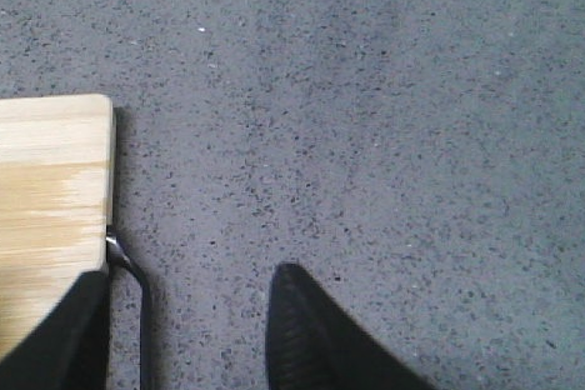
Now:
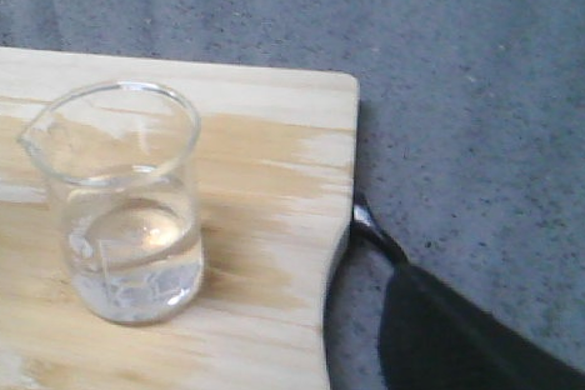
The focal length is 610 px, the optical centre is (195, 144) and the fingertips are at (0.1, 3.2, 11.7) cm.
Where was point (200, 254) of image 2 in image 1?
out of view
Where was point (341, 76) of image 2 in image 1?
[97, 98]
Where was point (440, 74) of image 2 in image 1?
[188, 64]
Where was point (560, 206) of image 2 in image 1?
[271, 192]
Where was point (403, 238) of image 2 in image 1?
[153, 251]
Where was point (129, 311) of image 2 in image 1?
out of view
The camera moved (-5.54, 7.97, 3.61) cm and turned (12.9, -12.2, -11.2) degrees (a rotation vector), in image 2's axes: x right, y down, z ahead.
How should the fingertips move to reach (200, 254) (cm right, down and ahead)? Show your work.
Same point in image 1: out of view, so can't triangulate
Estimated depth ≈ 19.7 cm
Right of the camera = (x − centre x) × depth ÷ focal length = (200 − 195) × 19.7 ÷ 610 = 0.2 cm
Down from the camera = (y − centre y) × depth ÷ focal length = (254 − 144) × 19.7 ÷ 610 = 3.6 cm
From the fingertips = (right, down, depth) − fingertips = (0.2, 3.6, 19.7) − (0.1, 3.2, 11.7) = (0.1, 0.4, 8.0) cm
Would the fingertips close on that exact spot? no
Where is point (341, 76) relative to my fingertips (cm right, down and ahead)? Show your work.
Same point in image 1: (97, 98)
Lens distortion: small
Corrected for the turn = (97, 98) rotated by (-12.9, 12.2, 11.2) degrees = (225, 230)
Disparity in y = 230 − 76 = 154 px
Pixels from centre = 230 − 144 = 86 px
Depth = (focal length × move down − pixels from centre × move ahead) ÷ disparity = (610 × 7.97 − 86 × 3.61) ÷ 154 = (4861.7 − 310.46) ÷ 154 = 4551.24 ÷ 154 = 29.6 cm
Right of the camera = (x − centre x) × depth ÷ focal length = (341 − 195) × 29.6 ÷ 610 = 7.1 cm
Down from the camera = (y − centre y) × depth ÷ focal length = (76 − 144) × 29.6 ÷ 610 = -3.3 cm
From the fingertips = (right, down, depth) − fingertips = (7.1, -3.3, 29.6) − (0.1, 3.2, 11.7) = (7.0, -6.5, 17.9) cm
Would the fingertips close on that exact spot? no
